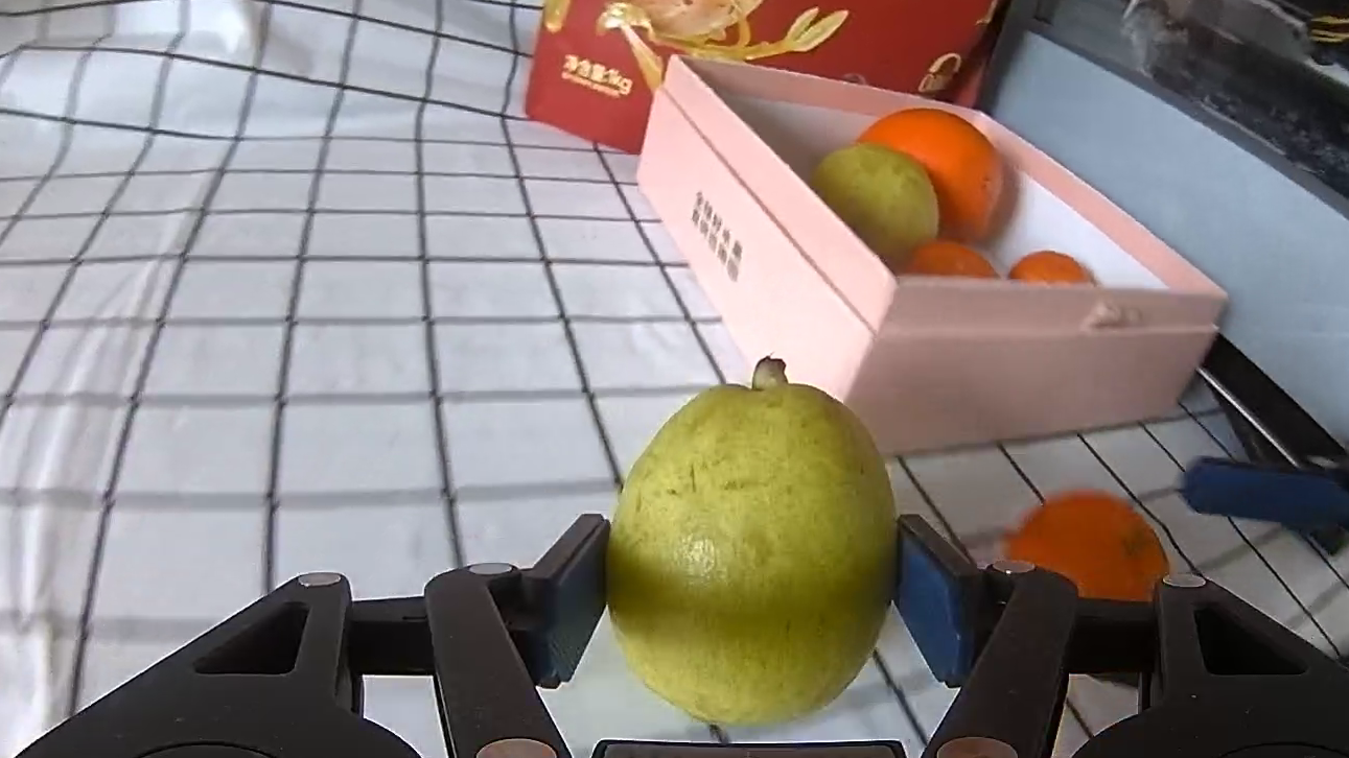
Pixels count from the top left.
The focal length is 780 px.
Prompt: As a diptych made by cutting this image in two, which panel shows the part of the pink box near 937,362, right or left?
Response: Right.

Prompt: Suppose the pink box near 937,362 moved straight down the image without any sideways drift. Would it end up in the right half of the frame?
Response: Yes.

